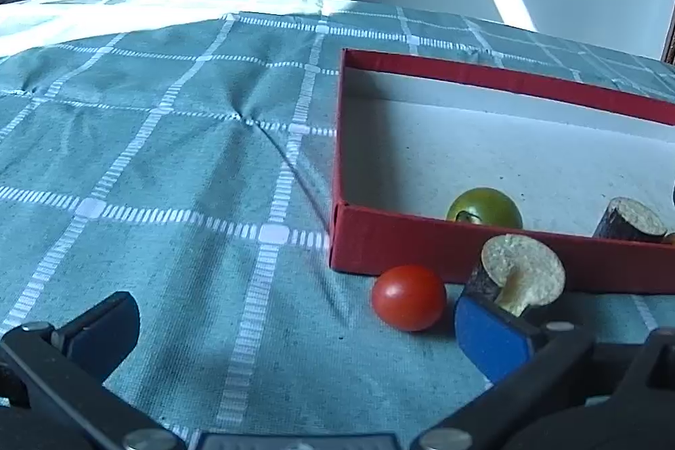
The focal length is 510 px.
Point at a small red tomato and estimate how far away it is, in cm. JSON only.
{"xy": [408, 300], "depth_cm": 16.7}
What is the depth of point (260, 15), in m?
0.481
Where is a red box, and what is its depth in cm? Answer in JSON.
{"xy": [427, 129], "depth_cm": 31.1}
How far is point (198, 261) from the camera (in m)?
0.199
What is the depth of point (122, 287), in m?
0.182
